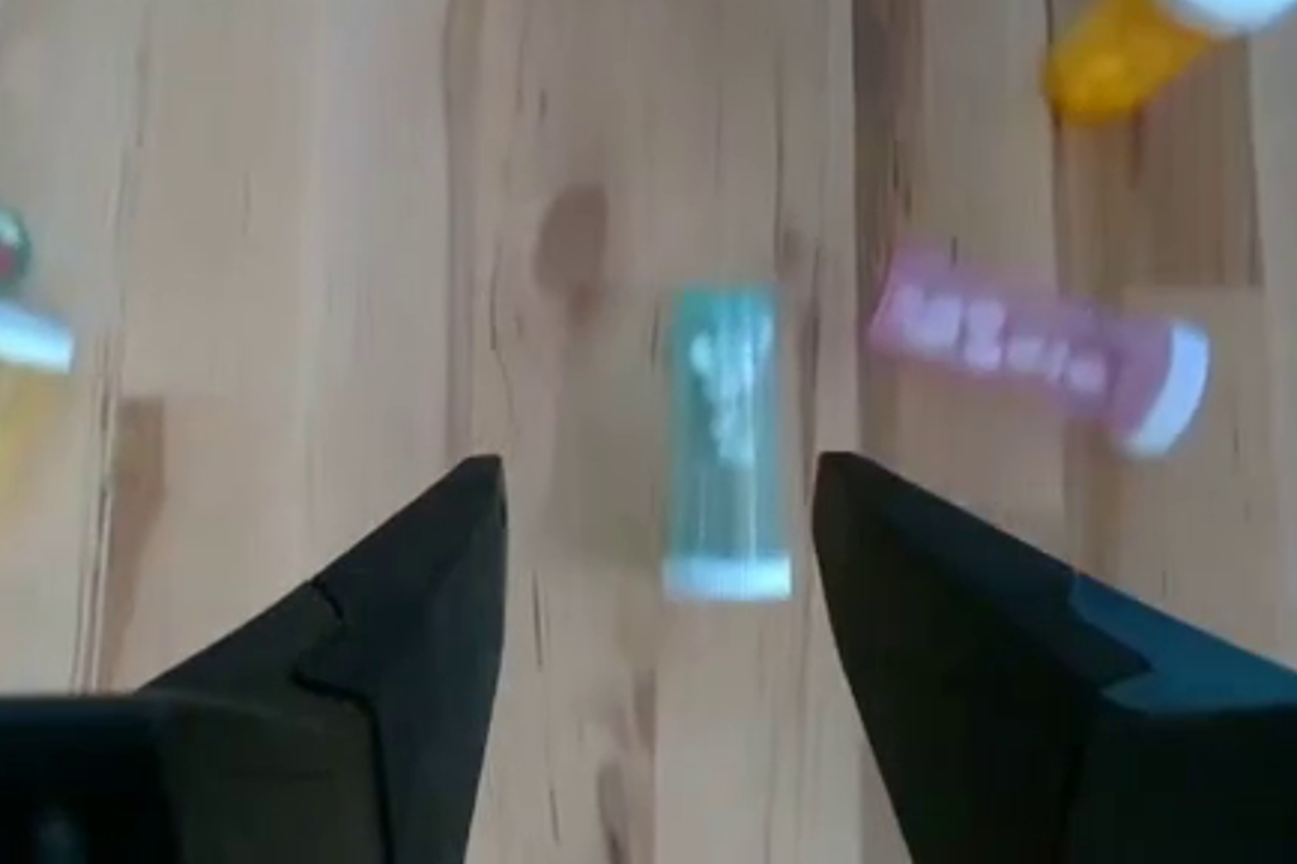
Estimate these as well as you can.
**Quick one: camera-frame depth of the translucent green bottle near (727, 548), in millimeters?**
207 mm

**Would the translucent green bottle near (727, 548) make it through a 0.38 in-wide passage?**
nope

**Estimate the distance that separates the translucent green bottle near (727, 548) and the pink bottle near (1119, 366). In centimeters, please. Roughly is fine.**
9 cm

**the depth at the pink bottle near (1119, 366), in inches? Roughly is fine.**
8 in

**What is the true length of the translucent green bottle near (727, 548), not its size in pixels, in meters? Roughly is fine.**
0.07 m

